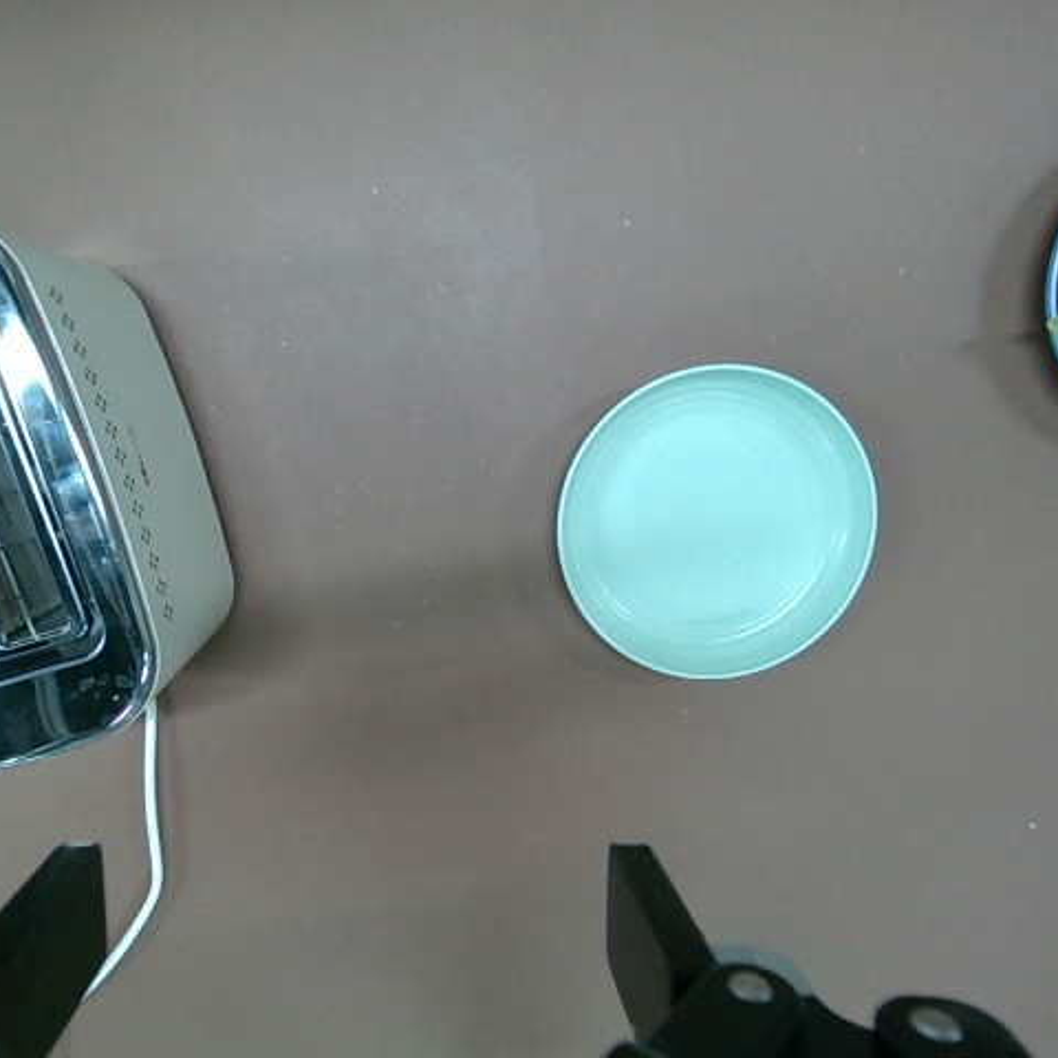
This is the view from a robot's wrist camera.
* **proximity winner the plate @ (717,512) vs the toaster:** The toaster.
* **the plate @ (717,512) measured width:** 19.9 cm.
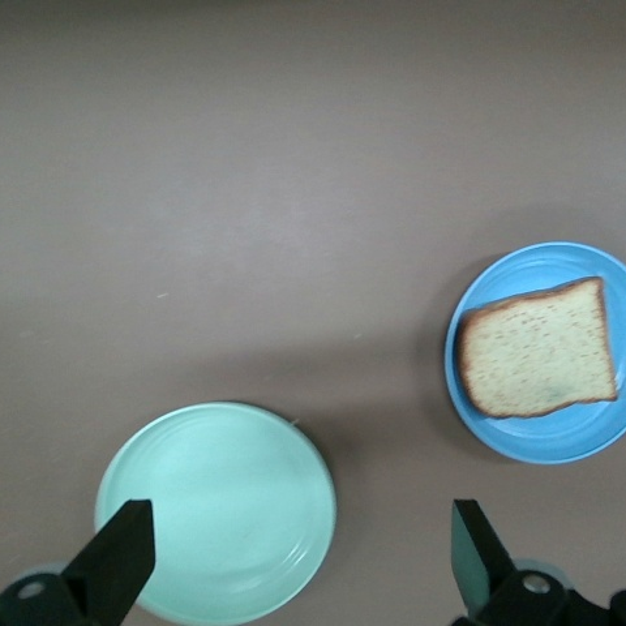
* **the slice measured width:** 14.0 cm.
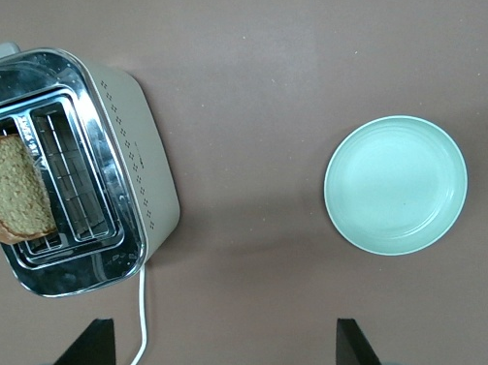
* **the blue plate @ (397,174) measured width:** 19.9 cm.
